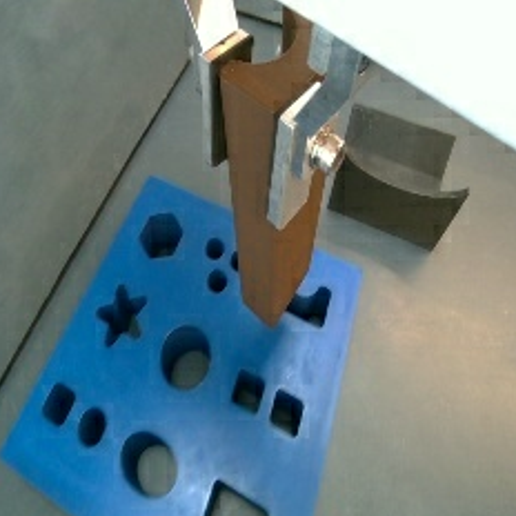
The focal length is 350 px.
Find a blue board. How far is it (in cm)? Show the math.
Position in the image: (116, 385)
Edge pixels: (68, 328), (328, 443)
Size in pixels = sqrt((328 - 68)^2 + (443 - 328)^2) = 284 px
Actual size: about 22.9 cm
Distance = focal length * actual size / size in pixels = 350 * 22.9 / 284 = 28.2 cm
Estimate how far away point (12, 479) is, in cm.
30.4
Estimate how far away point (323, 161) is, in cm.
11.7
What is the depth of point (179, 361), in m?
0.34
